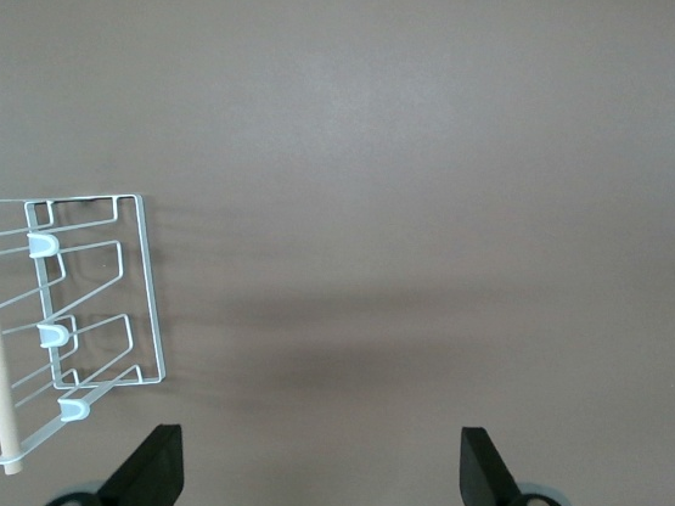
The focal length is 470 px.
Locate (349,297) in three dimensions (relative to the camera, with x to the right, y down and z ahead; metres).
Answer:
(0.015, 0.053, 0.559)

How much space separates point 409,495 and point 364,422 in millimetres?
116

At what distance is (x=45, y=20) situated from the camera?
1.734 ft

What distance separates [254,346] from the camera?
573mm

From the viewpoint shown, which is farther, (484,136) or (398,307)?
(398,307)

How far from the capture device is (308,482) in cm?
59.7

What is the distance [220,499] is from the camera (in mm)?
606

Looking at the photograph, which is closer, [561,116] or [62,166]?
[561,116]

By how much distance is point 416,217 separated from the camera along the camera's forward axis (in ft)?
1.775

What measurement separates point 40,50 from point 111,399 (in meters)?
0.415

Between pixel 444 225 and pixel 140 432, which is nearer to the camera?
pixel 444 225

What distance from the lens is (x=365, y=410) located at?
22.79 inches

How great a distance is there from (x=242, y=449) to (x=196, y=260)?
9.64 inches

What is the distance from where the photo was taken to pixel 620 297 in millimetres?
543

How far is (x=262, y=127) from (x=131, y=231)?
0.643 ft

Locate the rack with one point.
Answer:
(89, 305)

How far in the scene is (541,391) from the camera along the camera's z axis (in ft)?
1.853

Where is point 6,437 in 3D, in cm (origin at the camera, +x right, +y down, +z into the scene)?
(-28.5, 15.9, 41.2)
